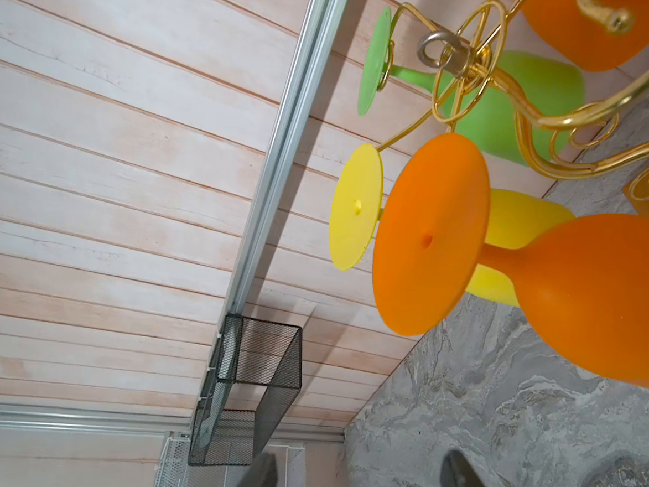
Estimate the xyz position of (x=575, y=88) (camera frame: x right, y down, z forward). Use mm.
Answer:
(199, -115, 282)

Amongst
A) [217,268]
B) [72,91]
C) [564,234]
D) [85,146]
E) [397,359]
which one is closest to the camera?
[564,234]

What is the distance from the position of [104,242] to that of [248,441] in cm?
48.5

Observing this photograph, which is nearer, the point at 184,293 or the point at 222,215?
the point at 222,215

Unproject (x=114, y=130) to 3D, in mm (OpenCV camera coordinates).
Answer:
(-250, -126, 477)

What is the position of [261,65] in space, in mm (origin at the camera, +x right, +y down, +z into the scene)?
(-67, -185, 428)

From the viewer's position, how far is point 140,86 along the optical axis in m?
0.44

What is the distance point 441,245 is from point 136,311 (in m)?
0.67

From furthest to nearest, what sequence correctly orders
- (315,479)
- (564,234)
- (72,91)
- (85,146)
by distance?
(315,479) > (85,146) > (72,91) > (564,234)

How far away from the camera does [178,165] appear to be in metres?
0.51

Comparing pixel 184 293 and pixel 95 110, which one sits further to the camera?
pixel 184 293

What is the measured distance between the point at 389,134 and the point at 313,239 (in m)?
0.20

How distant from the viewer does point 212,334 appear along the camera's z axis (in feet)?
2.40

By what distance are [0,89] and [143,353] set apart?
0.48m

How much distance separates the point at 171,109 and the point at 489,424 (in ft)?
1.90

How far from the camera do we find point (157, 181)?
52.3 cm

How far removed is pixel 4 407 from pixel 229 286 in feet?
2.04

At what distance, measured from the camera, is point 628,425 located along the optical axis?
13.46 inches

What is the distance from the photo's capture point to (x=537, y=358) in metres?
0.46

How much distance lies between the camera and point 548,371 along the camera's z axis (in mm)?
440

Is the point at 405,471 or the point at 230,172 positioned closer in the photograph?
the point at 230,172

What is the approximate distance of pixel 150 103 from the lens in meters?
0.46

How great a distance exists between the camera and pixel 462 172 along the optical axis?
129mm
